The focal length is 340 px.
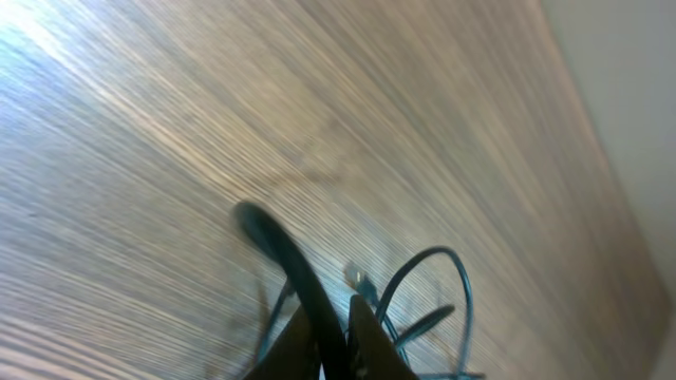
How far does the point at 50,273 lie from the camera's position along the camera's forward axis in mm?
192

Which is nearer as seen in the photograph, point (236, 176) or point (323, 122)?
point (236, 176)

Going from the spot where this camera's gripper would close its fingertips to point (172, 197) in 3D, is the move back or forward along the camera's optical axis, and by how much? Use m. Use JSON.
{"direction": "forward", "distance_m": 0.124}

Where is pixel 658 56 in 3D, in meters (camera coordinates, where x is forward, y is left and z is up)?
(0.366, -0.345, 0.145)

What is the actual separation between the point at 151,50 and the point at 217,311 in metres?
0.18

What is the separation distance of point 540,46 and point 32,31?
46.5 cm

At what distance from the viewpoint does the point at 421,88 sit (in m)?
0.32

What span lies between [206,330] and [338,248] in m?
0.12

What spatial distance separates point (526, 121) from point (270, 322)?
359 millimetres

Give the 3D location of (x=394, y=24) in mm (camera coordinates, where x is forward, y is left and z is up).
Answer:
(293, -48, 143)

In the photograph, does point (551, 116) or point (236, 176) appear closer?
point (236, 176)

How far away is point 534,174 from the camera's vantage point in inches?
16.73

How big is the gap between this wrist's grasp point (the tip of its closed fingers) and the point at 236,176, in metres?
0.17

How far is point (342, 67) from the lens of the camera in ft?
0.89

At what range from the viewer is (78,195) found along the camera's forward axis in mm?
194

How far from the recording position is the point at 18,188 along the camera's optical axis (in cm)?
18.1

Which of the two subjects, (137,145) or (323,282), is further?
(323,282)

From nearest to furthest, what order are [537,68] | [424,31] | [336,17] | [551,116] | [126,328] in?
[126,328] < [336,17] < [424,31] < [537,68] < [551,116]

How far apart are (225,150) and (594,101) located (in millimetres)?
486

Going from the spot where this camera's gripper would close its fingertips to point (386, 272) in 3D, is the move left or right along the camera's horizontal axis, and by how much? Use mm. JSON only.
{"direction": "right", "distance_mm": 45}

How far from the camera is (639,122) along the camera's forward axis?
1.454 ft

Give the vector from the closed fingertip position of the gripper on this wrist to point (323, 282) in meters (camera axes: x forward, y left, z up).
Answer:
(0.189, 0.012, -0.042)

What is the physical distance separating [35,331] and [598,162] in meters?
0.65

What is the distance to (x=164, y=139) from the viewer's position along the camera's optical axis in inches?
8.41

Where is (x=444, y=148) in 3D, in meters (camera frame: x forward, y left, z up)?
(0.339, -0.104, 0.043)

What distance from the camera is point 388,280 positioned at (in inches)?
12.61

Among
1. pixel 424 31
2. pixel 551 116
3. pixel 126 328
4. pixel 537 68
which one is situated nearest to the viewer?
pixel 126 328
